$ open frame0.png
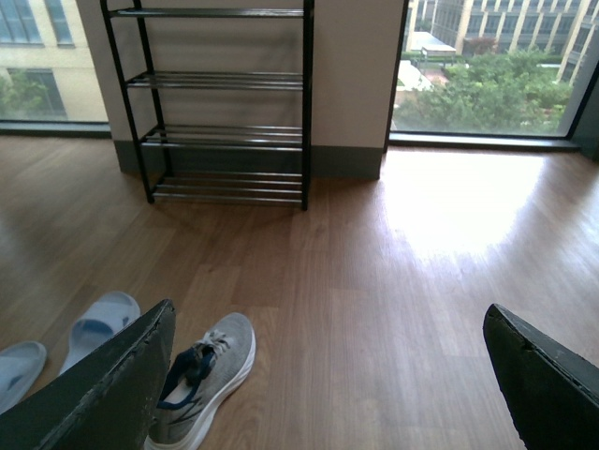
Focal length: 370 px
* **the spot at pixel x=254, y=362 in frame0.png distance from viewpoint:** 0.671 m
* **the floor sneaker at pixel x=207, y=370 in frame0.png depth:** 0.569 m
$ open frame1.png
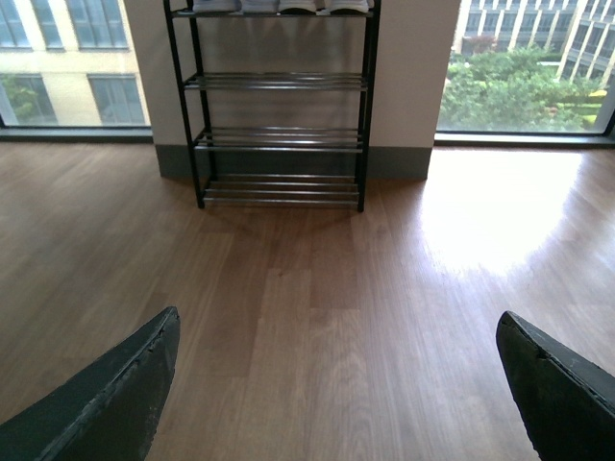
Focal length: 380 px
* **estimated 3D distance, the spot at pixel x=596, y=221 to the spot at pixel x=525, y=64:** 0.713 m
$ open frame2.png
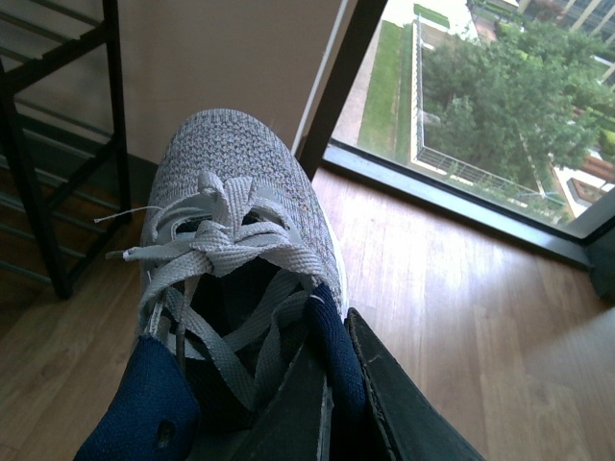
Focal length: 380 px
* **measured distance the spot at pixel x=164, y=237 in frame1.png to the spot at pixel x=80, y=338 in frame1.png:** 0.371 m
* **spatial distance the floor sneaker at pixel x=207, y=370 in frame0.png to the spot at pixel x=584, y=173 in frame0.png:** 1.498 m
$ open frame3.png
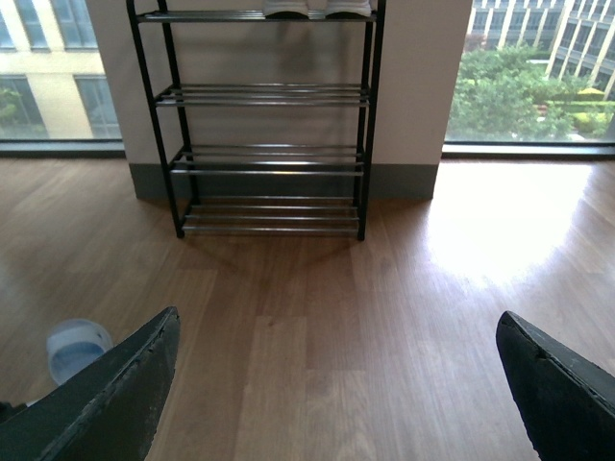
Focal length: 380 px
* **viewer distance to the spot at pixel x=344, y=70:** 1.016 m
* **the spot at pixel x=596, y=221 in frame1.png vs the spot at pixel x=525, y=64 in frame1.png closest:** the spot at pixel x=596, y=221 in frame1.png
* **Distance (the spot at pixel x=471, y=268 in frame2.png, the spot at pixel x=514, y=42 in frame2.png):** 0.541 m
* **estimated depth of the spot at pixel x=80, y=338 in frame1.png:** 0.746 m
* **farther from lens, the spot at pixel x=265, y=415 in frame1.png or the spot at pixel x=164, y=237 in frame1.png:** the spot at pixel x=164, y=237 in frame1.png
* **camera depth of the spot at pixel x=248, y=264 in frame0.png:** 0.899 m
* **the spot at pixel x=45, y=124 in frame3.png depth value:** 1.481 m
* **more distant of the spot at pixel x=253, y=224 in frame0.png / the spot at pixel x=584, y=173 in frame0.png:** the spot at pixel x=584, y=173 in frame0.png
